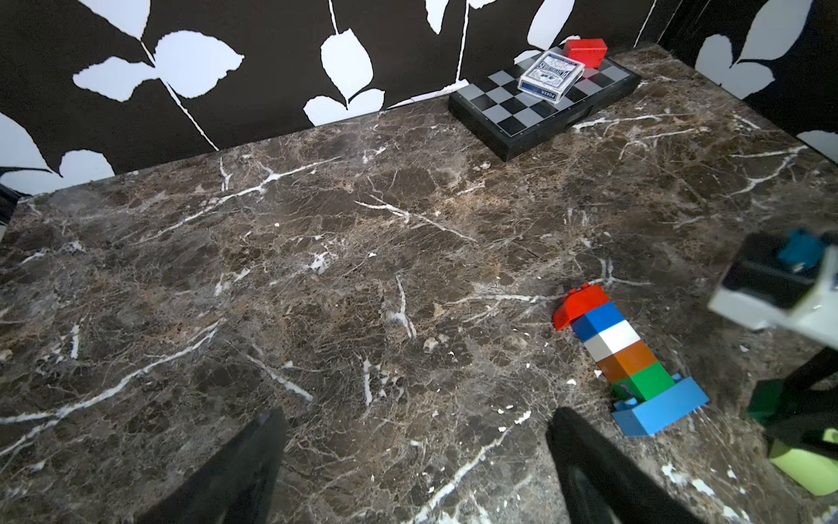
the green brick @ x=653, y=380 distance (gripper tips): 26 cm
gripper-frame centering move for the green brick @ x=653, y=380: 20 cm right; 11 cm down
